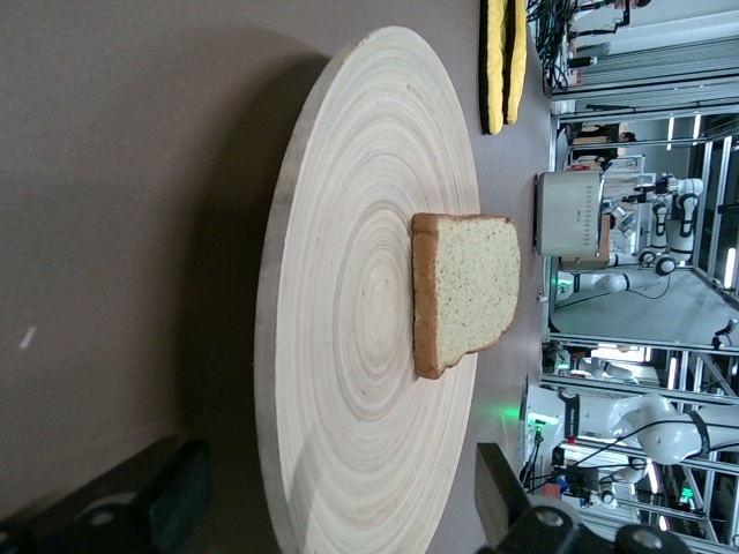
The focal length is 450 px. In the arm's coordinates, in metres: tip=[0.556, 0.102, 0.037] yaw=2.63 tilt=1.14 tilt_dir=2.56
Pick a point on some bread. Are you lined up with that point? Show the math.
Bread: at (467, 289)
Where the gripper would land if lowered vertically: (304, 441)
Error right in the image ≈ 0.193 m
Error up in the image ≈ 0.029 m
Image right, in the arm's axes = (cos(yaw), sin(yaw)) = (cos(2.63), sin(2.63)) = (-0.872, 0.490)
Image up, in the arm's axes = (-sin(yaw), cos(yaw)) = (-0.490, -0.872)
Move = error right × image right + error up × image up = 0.193 × (-0.872, 0.490) + 0.029 × (-0.490, -0.872) = (-0.183, 0.069) m
Goal = tip + move = (0.556, 0.102) + (-0.183, 0.069) = (0.373, 0.171) m
Distance to move = √((-0.183)² + 0.069²) = 0.196 m
Lined up (within 0.02 m)? 0.196 ≥ 0.02, so no
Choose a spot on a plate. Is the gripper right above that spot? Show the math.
Plate: at (359, 230)
Where the gripper would land if lowered vertically: (304, 441)
Error right in the image ≈ 0.078 m
Error up in the image ≈ 0.078 m
Image right, in the arm's axes = (cos(yaw), sin(yaw)) = (cos(2.63), sin(2.63)) = (-0.872, 0.490)
Image up, in the arm's axes = (-sin(yaw), cos(yaw)) = (-0.490, -0.872)
Move = error right × image right + error up × image up = 0.078 × (-0.872, 0.490) + 0.078 × (-0.490, -0.872) = (-0.106, -0.030) m
Goal = tip + move = (0.556, 0.102) + (-0.106, -0.030) = (0.450, 0.072) m
Distance to move = √((-0.106)² + (-0.030)²) = 0.110 m
Lined up (within 0.02 m)? 0.110 ≥ 0.02, so no
